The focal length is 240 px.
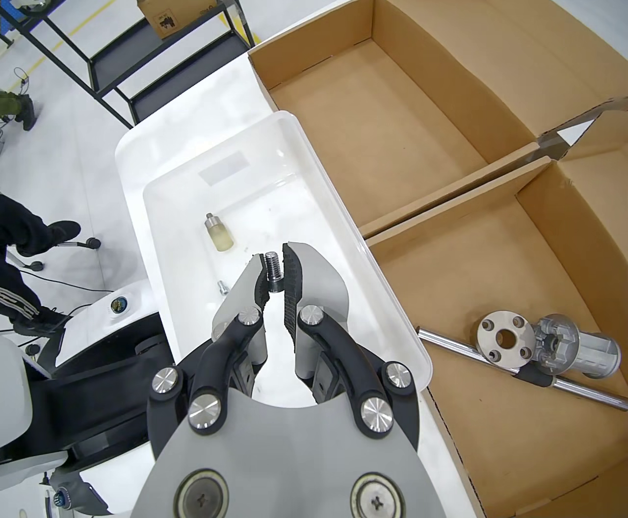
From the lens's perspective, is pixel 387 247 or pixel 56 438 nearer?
pixel 387 247

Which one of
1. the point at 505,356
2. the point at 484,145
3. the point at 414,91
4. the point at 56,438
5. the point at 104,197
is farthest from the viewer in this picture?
the point at 104,197

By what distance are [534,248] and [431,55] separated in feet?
0.910

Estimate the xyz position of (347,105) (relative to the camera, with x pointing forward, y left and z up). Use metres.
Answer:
(0.350, -0.076, 0.234)

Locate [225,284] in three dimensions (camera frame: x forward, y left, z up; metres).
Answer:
(0.330, 0.101, -0.036)

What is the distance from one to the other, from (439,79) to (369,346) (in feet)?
1.179

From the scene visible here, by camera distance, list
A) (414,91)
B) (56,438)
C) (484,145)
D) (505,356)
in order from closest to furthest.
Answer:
(505,356) → (484,145) → (414,91) → (56,438)

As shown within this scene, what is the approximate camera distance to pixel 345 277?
0.979 feet

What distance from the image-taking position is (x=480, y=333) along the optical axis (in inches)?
9.17

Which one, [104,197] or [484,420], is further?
[104,197]

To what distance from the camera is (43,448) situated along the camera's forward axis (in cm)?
45.1

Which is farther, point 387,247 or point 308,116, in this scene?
point 308,116

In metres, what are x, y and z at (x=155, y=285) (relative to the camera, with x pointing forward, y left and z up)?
(0.352, 0.210, -0.040)

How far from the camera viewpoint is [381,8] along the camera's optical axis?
12.28 inches

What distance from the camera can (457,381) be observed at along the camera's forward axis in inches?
9.60

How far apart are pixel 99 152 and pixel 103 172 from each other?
7.07 inches

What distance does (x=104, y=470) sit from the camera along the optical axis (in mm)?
521

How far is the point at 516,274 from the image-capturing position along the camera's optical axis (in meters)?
0.254

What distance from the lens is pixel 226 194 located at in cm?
35.0

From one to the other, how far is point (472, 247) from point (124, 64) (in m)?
1.383

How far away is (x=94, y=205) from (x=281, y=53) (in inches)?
59.79

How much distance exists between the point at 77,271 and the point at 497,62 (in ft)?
5.798

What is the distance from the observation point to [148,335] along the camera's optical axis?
72.5 centimetres
